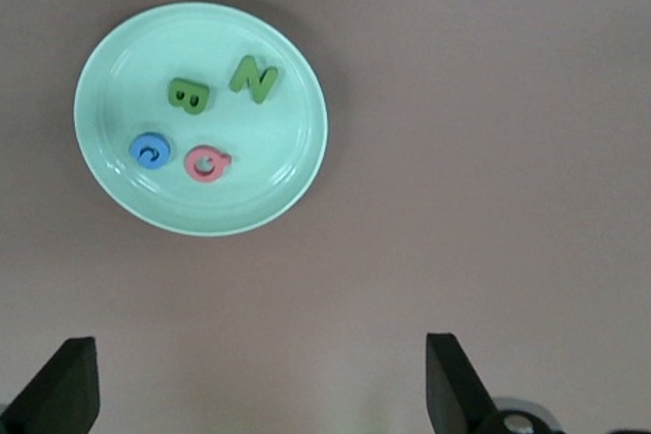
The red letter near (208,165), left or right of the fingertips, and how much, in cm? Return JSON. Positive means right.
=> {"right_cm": -6.3}
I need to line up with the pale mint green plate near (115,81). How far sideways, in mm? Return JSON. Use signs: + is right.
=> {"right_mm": -131}
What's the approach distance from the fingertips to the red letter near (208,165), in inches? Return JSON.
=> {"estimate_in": 12.3}
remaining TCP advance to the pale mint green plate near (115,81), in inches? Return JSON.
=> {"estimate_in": 11.4}
